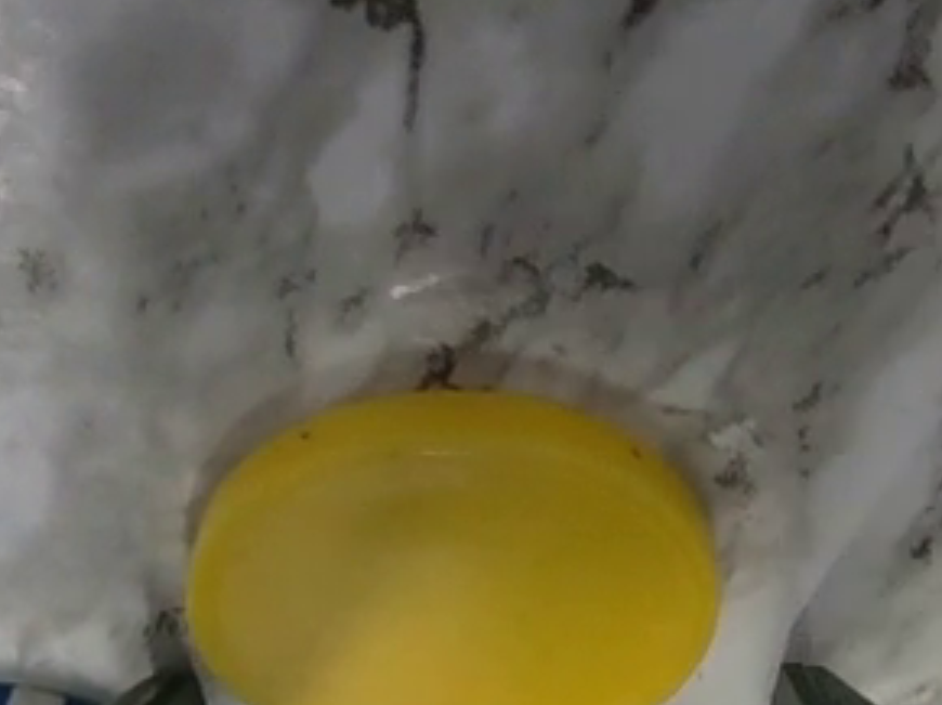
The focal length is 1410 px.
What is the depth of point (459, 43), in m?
0.096
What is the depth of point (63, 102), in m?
0.099
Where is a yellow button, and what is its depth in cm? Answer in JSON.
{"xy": [456, 573], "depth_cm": 12.9}
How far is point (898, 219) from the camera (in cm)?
10.9
